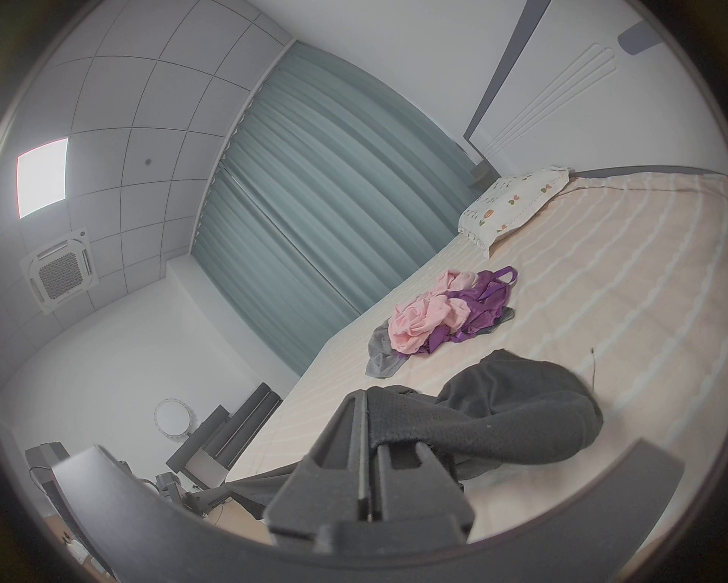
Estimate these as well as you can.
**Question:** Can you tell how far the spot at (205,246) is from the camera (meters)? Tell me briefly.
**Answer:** Somewhere near 2.43 m.

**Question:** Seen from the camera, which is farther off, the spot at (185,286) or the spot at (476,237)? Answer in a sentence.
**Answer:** The spot at (185,286) is the more distant one.

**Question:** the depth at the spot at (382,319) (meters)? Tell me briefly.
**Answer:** Close to 1.08 m.

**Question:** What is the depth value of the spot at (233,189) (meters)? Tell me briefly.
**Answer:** Maybe 1.91 m.

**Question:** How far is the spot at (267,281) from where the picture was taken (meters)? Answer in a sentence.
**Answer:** It's about 2.26 m away.

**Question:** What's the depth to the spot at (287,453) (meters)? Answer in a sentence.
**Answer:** It's 0.56 m away.

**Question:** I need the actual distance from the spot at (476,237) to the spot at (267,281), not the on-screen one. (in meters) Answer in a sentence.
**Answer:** My estimate is 2.24 m.

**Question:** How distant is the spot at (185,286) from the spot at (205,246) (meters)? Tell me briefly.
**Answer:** Close to 0.67 m.

